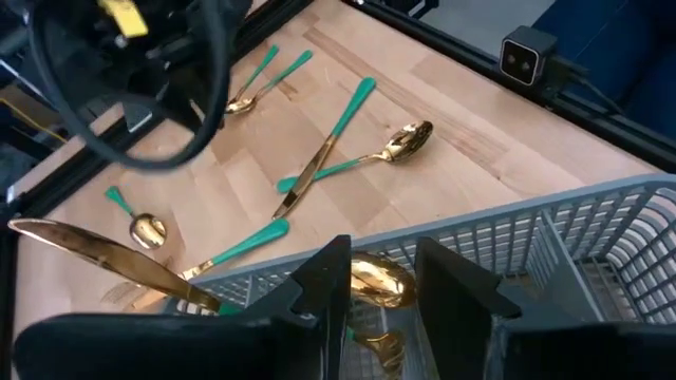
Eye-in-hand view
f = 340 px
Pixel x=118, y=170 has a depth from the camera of 23.5 in.
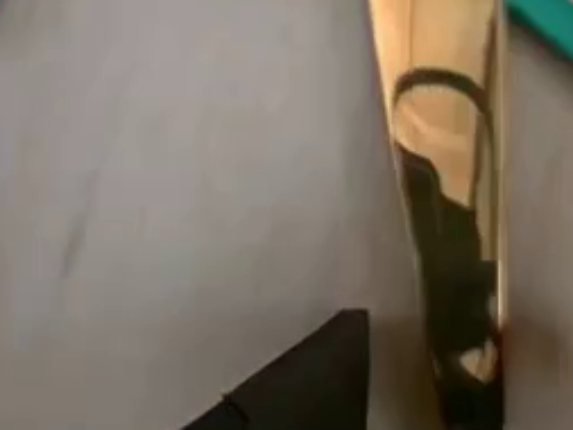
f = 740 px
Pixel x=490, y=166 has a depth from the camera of 3.8 in.
